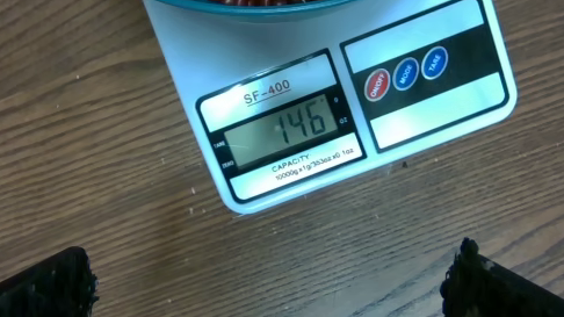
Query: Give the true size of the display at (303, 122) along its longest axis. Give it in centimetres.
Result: 5.1 cm
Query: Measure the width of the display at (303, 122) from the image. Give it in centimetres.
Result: 1.8 cm
